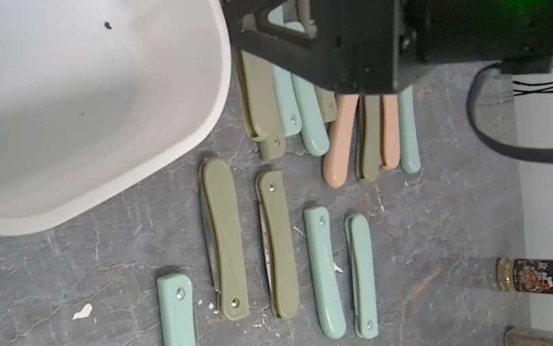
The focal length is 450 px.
Distance of the point at (297,88) from the lens (m)?
=> 0.356
Identify the one closer to the camera: the point at (167,53) or the point at (363,304).
=> point at (167,53)
From this vantage point, how far off is the point at (221,86) (m)?
=> 0.224
What's the z-distance of the point at (78,130) from the camera (m)?
=> 0.226
depth from camera for the point at (468,9)
(in m)
=> 0.194
how far away is the point at (229,106) from the camera in this shot
(in m)
=> 0.316
